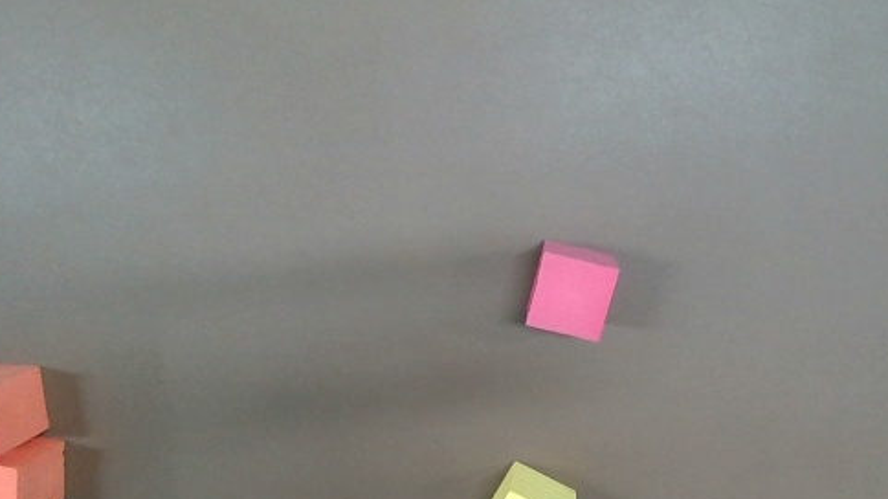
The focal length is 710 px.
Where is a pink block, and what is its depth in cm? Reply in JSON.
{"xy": [575, 283], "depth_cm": 53.8}
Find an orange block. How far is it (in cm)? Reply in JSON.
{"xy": [0, 397], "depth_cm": 58.4}
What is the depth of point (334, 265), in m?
0.60
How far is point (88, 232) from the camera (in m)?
0.59
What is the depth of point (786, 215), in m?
0.58
